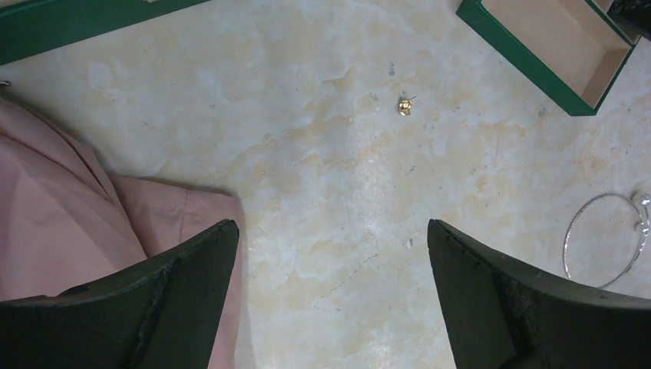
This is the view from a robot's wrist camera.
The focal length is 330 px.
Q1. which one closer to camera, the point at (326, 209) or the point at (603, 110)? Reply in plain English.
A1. It looks like the point at (326, 209) is nearer.

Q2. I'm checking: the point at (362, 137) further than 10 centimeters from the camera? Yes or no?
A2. Yes

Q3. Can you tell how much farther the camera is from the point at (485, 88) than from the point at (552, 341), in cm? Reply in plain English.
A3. Just about 21.8 centimeters.

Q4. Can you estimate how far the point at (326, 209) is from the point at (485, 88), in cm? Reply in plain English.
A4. About 17.1 centimeters, straight-line.

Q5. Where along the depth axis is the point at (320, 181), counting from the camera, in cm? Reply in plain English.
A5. Close to 25.8 centimeters.

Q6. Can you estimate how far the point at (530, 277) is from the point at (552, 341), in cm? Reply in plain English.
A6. Around 2.0 centimeters, point to point.

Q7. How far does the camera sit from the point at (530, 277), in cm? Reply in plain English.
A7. 8.2 centimeters or so.

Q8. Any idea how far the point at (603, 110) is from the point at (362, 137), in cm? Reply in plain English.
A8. I get 25.3 centimeters.

